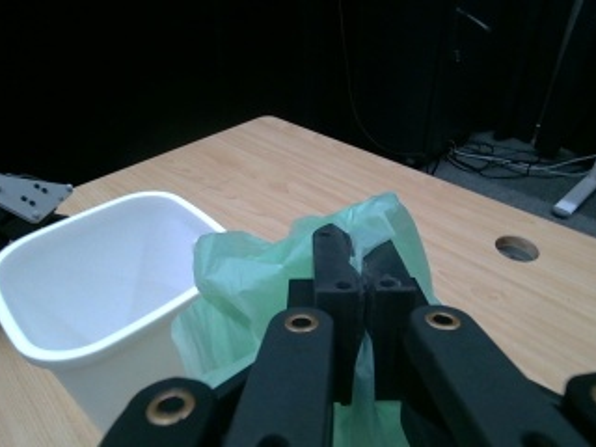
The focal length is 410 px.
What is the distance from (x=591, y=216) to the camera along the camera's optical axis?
1.594 metres

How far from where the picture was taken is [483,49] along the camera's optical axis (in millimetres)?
1734

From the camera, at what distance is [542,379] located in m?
0.341

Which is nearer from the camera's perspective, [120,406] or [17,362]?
[120,406]

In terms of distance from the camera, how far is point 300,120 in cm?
172.6

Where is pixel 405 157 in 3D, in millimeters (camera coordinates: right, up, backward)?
(493, 304, -1846)

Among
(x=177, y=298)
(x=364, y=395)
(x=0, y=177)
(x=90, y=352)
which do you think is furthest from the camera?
(x=0, y=177)

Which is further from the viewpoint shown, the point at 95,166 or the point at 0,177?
the point at 95,166

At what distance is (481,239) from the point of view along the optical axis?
49.4cm

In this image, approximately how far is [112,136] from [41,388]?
105.3cm

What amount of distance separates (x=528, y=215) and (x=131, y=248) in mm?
487

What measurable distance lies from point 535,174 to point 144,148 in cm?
172.5

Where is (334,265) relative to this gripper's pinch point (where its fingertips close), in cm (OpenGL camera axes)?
(-0.4, -0.3, 2.4)

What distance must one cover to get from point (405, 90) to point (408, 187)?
3.915 feet

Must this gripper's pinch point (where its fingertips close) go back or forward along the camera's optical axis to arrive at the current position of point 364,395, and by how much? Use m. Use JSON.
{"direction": "back", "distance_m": 0.030}

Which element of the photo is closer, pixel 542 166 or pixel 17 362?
pixel 17 362

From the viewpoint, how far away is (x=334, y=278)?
8.2 cm

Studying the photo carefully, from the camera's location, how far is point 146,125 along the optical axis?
4.330ft

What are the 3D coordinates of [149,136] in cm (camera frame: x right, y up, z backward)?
(-48.6, 28.5, -134.5)

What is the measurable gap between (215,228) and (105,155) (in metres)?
1.150

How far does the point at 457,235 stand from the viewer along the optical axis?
1.647 ft

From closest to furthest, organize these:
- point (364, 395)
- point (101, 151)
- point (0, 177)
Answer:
1. point (364, 395)
2. point (0, 177)
3. point (101, 151)

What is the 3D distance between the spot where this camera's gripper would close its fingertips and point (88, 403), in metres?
0.192

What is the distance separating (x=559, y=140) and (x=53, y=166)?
2.171m

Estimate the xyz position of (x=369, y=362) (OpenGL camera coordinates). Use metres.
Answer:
(0.014, -0.028, -0.081)

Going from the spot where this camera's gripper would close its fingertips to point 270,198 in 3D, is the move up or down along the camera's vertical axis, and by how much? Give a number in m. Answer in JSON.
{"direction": "up", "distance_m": 0.043}

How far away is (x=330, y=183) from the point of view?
2.011 feet
